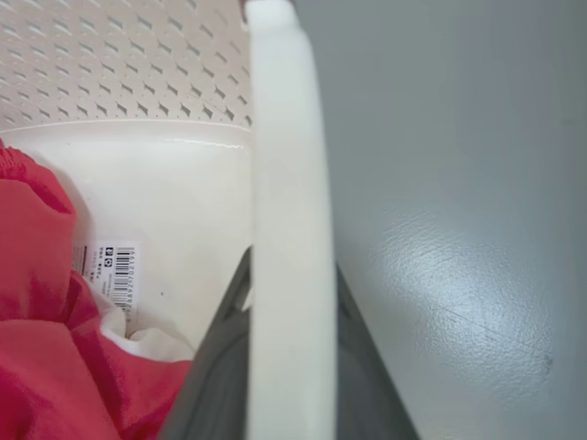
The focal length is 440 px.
- Straight-line distance, the spot at pixel (559, 88) to the spot at pixel (400, 146)? Answer in millimetres. Number only.
= 95
- Straight-line distance, the spot at pixel (404, 317) to the spot at pixel (340, 188)? Answer in millimetres. Number only.
= 87
- Straight-line distance, the spot at pixel (422, 178) to the spot at pixel (354, 238)? Answer in millimetres. Number only.
= 55
- Estimate the camera's range to the spot at pixel (133, 138). Answer in millimetres. Number only.
= 229
- camera to the spot at pixel (422, 178) distance pls
Answer in millimetres. Number only.
= 269
